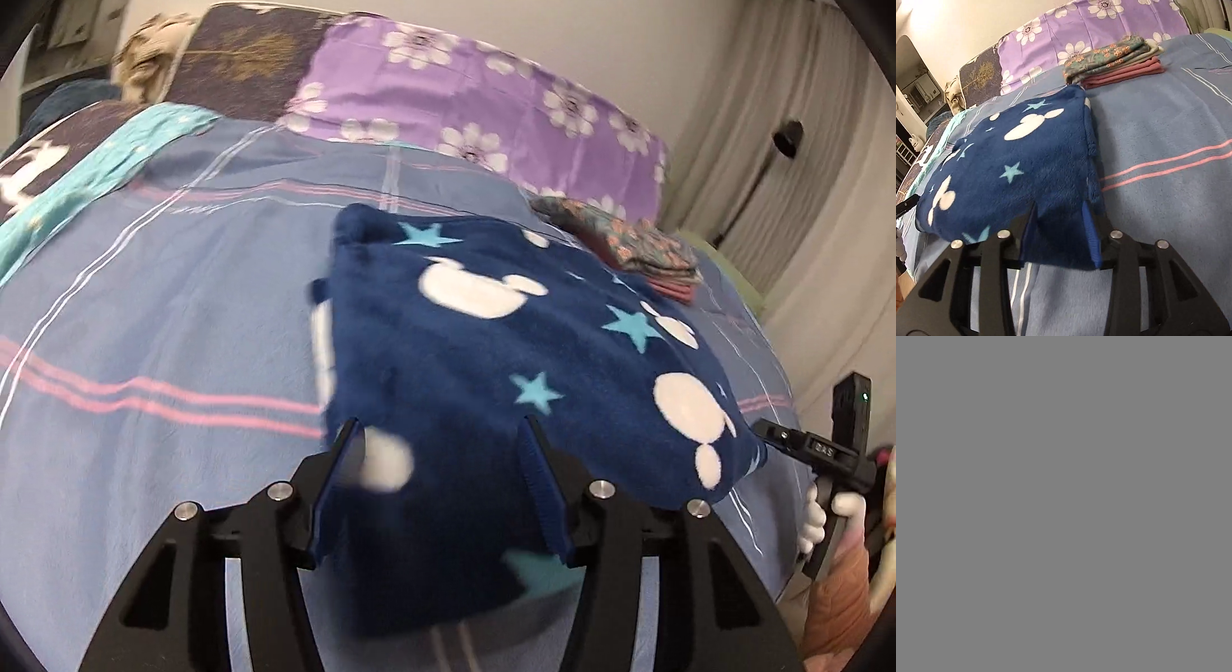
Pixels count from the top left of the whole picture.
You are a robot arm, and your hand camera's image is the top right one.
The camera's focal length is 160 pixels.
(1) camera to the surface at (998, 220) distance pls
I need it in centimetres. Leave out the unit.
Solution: 13.0
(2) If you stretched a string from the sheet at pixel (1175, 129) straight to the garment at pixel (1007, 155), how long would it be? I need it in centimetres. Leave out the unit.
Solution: 21.2
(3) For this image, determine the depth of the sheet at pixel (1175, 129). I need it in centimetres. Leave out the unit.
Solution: 15.8
